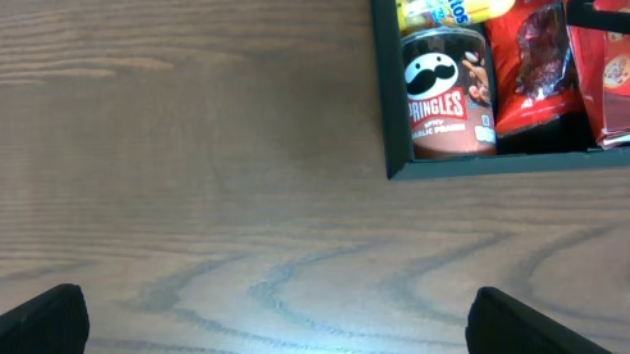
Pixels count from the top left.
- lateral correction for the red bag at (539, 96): Right
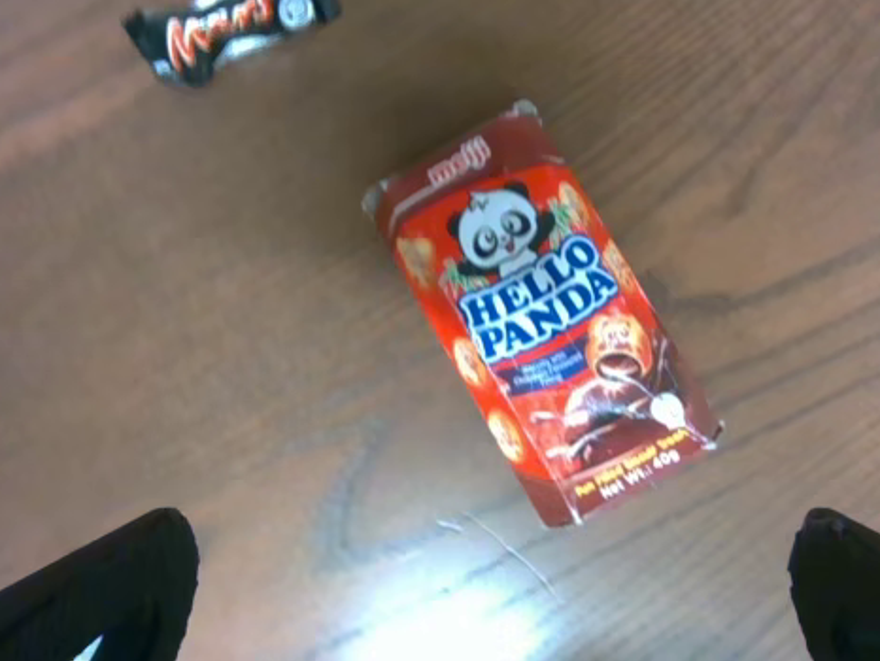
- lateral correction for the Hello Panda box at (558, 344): Right
